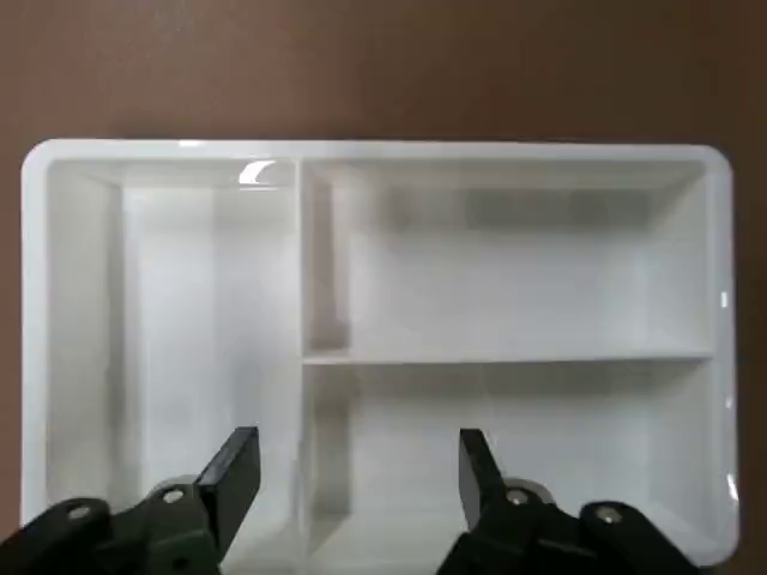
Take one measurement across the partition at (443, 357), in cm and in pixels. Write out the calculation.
Physical size ≈ 23.6 cm
Opposite edges: (23, 356), (734, 359)
Size in the image = √((734 - 23)² + (359 - 356)²) = 711 px
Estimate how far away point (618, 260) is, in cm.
19.0
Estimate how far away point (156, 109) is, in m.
0.183
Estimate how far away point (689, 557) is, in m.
0.158
